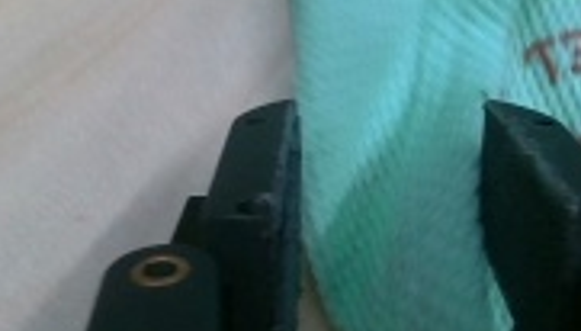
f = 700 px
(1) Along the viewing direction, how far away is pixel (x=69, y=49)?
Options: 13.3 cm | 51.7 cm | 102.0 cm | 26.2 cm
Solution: 13.3 cm
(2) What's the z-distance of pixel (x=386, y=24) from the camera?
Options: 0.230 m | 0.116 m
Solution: 0.116 m
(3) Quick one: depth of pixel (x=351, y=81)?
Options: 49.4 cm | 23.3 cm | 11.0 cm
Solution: 11.0 cm
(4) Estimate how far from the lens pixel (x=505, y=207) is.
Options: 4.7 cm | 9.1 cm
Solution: 9.1 cm
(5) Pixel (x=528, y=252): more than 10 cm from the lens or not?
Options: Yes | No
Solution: No
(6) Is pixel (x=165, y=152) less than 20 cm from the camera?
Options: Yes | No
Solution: Yes
